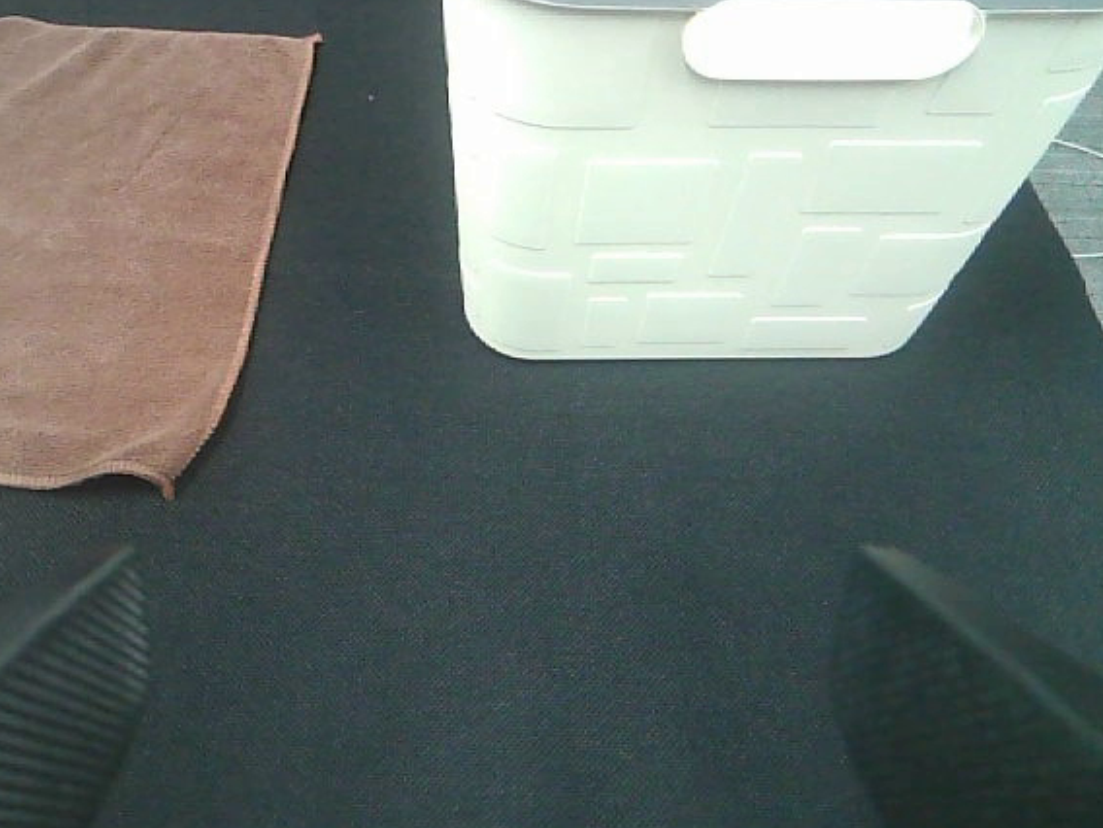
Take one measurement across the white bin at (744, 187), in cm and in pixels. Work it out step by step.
Actual size ≈ 20.8 cm
Opposite edges: (453, 145), (1047, 145)
Size in pixels = 1047 - 453 = 594 px
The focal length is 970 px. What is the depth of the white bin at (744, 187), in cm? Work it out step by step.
Distance = focal length × actual size / size in pixels = 970 × 20.8 / 594 = 34.0 cm
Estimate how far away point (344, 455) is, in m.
0.42
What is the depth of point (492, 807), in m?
0.34
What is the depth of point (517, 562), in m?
0.39
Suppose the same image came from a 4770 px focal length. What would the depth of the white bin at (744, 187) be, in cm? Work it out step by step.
Distance = focal length × actual size / size in pixels = 4770 × 20.8 / 594 = 167.0 cm
